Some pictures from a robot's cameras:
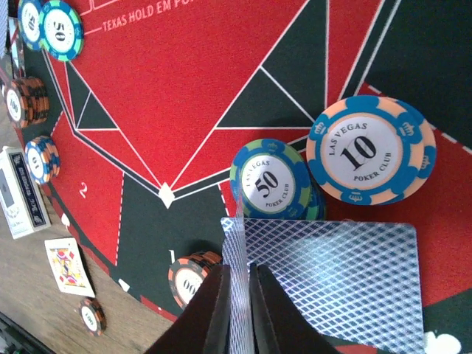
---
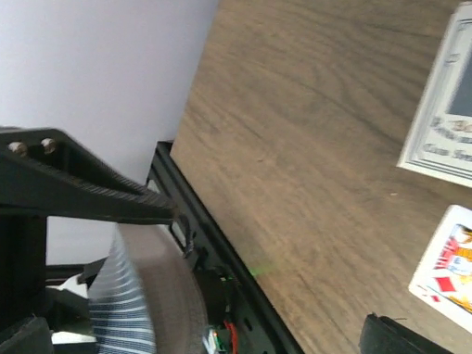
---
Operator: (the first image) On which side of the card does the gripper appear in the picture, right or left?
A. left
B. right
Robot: B
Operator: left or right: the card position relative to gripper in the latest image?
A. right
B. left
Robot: A
